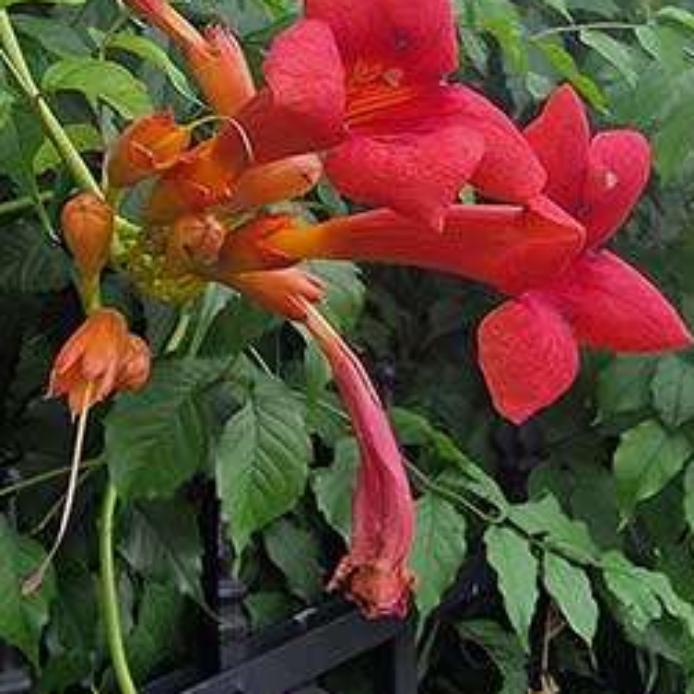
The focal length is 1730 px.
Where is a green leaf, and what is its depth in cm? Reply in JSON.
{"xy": [264, 460], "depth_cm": 42.3}
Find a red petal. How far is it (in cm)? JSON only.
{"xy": [407, 170], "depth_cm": 28.9}
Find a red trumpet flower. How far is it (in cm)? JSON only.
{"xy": [521, 258], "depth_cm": 32.1}
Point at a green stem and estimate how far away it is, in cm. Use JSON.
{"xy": [17, 59], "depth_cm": 34.3}
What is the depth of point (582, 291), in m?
0.328
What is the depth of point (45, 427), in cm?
47.8
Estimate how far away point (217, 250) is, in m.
0.322
